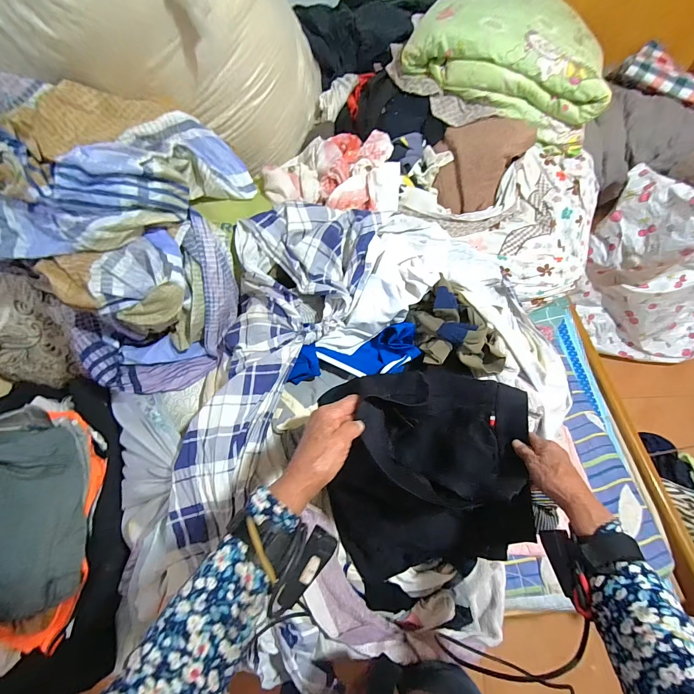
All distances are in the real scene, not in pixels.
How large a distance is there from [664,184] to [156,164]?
140.2cm

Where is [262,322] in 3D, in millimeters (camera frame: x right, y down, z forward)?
(-170, -47, 680)

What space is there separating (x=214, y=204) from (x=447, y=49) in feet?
2.27

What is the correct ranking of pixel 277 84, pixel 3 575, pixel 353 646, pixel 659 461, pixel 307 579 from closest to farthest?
pixel 307 579
pixel 353 646
pixel 3 575
pixel 277 84
pixel 659 461

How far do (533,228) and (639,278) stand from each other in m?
0.73

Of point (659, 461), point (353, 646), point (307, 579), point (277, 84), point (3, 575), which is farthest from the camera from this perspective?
point (659, 461)

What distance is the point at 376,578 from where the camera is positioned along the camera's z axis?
595 mm

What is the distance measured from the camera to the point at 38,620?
1.966 feet

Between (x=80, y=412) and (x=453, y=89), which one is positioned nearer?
(x=80, y=412)

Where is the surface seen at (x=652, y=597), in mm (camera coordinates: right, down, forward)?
(287, 236, 297)

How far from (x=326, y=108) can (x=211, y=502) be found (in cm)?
105.6

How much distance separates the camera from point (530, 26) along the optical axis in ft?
2.73

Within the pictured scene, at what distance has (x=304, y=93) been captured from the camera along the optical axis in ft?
3.14

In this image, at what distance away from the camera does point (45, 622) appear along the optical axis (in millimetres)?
600

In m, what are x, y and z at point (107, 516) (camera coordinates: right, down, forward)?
(-0.480, 0.343, 0.670)

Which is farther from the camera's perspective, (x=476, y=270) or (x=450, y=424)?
(x=476, y=270)

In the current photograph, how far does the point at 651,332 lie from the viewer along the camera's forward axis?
1335 millimetres

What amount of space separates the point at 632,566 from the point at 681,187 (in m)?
1.20

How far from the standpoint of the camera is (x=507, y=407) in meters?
0.53

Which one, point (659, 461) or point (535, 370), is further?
point (659, 461)

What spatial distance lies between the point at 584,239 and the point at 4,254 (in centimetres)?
127.0

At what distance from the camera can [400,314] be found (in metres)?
0.65

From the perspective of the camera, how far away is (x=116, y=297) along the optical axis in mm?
586
